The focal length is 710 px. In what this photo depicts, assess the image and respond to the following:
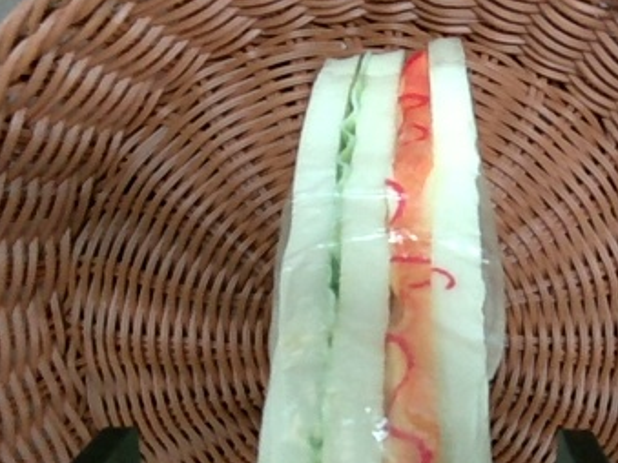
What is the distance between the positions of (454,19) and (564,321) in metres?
0.112

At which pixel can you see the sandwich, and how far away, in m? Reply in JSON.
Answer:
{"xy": [381, 296], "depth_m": 0.159}

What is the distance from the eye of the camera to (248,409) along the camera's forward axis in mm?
262

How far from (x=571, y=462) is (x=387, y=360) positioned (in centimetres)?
4.4

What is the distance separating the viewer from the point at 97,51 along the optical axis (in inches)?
8.79

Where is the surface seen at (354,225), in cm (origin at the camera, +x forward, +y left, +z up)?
(16.7, -1.1, 0.2)

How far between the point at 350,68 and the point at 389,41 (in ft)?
0.150

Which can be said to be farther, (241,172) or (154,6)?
(241,172)

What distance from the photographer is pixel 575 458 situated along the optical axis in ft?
0.416

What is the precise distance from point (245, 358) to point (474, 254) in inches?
4.84

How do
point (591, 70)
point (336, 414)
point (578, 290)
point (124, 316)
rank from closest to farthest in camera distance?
point (336, 414)
point (591, 70)
point (578, 290)
point (124, 316)

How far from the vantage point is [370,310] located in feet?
0.517

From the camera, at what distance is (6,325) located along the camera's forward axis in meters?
0.251

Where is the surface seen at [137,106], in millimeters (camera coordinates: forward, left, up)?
(248, 57, 42)

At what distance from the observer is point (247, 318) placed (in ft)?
0.851

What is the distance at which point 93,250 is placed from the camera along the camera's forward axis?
264mm

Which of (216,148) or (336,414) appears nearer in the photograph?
(336,414)

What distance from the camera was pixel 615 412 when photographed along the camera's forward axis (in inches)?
9.63
